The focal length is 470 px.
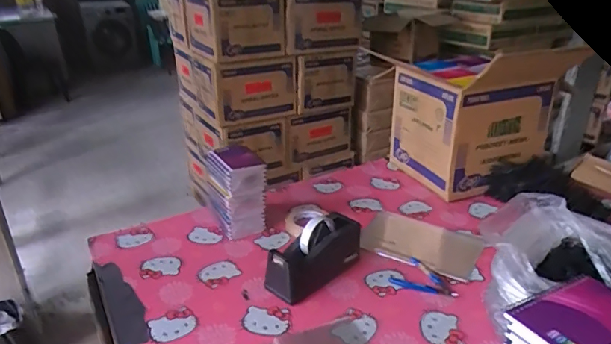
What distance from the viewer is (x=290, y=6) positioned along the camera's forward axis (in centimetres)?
240.2

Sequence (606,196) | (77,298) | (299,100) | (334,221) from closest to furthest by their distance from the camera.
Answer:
(334,221), (606,196), (77,298), (299,100)

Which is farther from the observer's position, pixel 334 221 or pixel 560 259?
pixel 334 221

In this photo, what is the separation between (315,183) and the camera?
1.315 metres

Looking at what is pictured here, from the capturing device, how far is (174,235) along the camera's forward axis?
1097 mm

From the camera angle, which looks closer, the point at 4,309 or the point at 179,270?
the point at 179,270

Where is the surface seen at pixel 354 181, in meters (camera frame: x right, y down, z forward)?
(0.143, 0.028, 1.368)

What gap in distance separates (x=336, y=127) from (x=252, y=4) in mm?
888

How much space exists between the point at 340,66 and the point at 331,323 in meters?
2.106

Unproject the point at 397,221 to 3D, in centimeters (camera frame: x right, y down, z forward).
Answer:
(23.3, 12.5, 119.0)

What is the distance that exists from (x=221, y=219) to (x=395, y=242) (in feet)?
1.488

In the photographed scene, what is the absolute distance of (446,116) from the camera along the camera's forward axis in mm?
1179

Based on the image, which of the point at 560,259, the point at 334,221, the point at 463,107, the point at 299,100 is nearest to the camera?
the point at 560,259

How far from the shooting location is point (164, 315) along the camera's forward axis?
2.783ft

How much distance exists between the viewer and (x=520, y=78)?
1.147 metres

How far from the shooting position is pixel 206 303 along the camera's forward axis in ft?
2.866

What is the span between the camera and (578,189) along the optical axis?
46.15 inches

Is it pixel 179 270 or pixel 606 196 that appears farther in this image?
pixel 606 196

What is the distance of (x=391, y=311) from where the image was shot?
89.3 cm

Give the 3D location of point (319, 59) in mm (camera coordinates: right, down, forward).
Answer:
(76, -627, 2596)

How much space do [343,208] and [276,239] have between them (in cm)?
26.7

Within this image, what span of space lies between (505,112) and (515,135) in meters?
0.074

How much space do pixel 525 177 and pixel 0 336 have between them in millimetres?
1677
